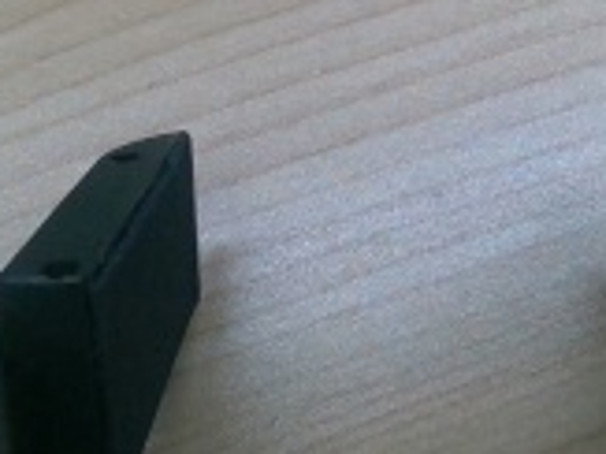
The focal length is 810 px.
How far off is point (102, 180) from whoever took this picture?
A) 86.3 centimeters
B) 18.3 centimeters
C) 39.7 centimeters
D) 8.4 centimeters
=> D
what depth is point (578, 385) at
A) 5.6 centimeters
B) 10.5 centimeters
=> B
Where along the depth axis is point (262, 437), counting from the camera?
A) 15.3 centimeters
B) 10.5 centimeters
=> B
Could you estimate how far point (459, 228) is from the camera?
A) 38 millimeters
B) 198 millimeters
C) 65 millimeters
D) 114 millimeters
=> D
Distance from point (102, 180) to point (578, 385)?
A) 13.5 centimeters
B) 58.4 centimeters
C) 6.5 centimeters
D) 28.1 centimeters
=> C
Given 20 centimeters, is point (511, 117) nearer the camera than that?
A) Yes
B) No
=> A
